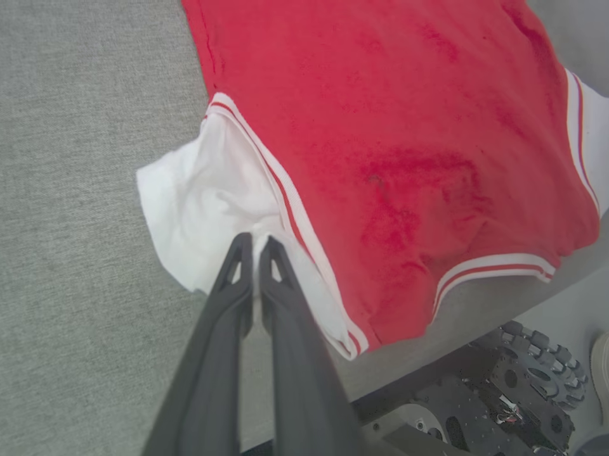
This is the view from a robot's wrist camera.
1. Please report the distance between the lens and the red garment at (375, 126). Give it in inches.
8.6 in
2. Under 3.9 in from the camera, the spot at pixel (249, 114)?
No
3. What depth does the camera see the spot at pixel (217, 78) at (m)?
0.184 m
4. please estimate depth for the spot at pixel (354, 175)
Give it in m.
0.204 m
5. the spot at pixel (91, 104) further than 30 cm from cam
No
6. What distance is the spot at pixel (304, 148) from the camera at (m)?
0.197 m
